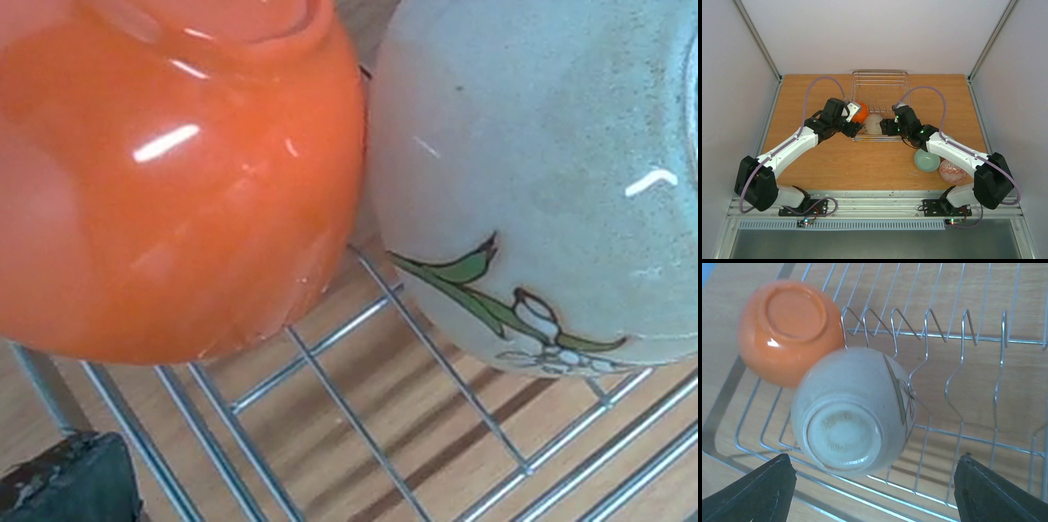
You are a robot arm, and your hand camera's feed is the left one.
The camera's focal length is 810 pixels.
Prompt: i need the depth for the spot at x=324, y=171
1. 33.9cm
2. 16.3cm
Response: 2

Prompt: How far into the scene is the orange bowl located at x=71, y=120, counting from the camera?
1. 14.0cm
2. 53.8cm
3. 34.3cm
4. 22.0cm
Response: 1

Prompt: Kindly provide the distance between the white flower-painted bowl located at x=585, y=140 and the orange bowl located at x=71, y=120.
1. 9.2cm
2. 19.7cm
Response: 1

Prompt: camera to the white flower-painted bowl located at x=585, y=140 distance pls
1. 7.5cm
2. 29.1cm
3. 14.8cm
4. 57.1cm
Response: 3

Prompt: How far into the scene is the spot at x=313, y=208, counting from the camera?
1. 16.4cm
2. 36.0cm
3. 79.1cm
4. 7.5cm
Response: 1

